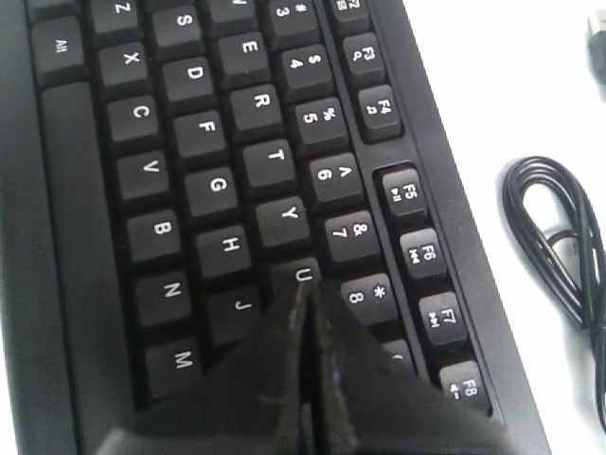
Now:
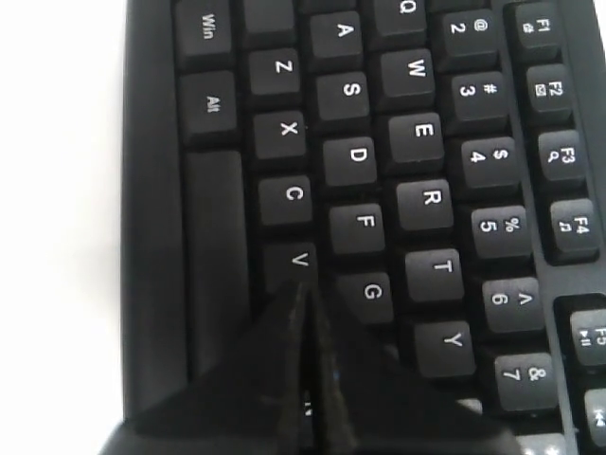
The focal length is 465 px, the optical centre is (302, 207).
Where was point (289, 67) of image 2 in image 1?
[128, 8]
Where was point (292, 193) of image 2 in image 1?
[139, 111]
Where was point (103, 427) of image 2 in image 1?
out of view
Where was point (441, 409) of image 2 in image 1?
on the gripper
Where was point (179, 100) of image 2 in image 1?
[32, 47]
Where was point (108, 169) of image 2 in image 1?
out of view
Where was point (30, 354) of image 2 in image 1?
out of view
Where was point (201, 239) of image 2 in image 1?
[59, 162]
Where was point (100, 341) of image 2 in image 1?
out of view
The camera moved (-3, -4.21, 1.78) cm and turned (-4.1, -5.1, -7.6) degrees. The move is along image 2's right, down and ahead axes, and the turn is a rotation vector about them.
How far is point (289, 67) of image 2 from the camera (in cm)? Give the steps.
In image 1: (128, 8)
Lens distortion: small
Without the rotation = (128, 8) rotated by (4.1, 5.1, 7.6) degrees = (198, -46)
Shift in y = -46 - 67 = -113 px
Pixels from centre = -46 - 207 = -253 px
Depth = (focal length * move down - pixels from centre * move ahead) / shift = (465 * (-4.21) - (-253) * 1.78) / (-113) = (-1957.65 - (-450.34)) / (-113) = -1507.31 / (-113) = 13.3 cm
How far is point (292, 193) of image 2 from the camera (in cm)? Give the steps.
In image 1: (139, 111)
Lens distortion: small
Without the rotation = (139, 111) rotated by (4.1, 5.1, 7.6) degrees = (198, 61)
Shift in y = 61 - 193 = -132 px
Pixels from centre = 61 - 207 = -146 px
Depth = (focal length * move down - pixels from centre * move ahead) / shift = (465 * (-4.21) - (-146) * 1.78) / (-132) = (-1957.65 - (-259.88)) / (-132) = -1697.77 / (-132) = 12.9 cm
